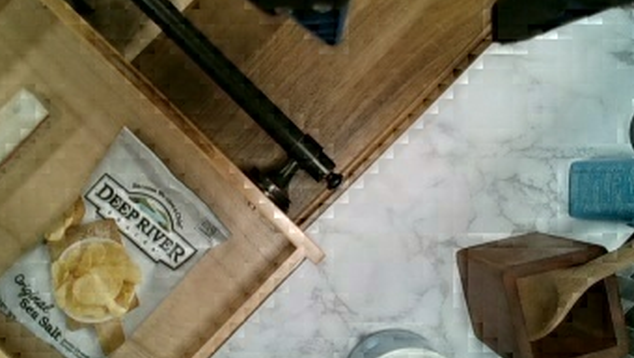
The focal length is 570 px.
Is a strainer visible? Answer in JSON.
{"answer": false}
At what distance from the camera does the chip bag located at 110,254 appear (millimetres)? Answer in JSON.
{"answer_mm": 473}
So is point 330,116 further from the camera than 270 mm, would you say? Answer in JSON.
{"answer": true}
